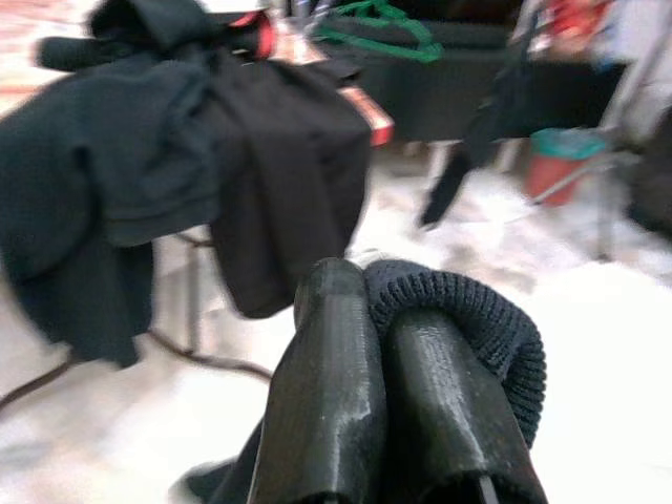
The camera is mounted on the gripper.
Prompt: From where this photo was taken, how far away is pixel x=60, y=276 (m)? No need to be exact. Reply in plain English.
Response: Around 0.38 meters.

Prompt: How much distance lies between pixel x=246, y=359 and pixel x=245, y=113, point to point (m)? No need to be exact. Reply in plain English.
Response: About 0.79 meters, straight-line.

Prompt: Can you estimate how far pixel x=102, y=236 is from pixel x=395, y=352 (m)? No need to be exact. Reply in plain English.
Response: They're about 0.37 meters apart.

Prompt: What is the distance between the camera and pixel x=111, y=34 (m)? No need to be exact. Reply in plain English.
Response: The camera is 0.40 meters from pixel x=111, y=34.

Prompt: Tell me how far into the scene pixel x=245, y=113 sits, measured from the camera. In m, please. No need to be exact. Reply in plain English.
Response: Roughly 0.38 meters.

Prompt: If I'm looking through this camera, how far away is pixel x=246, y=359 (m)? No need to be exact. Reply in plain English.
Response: 1.06 meters, roughly.

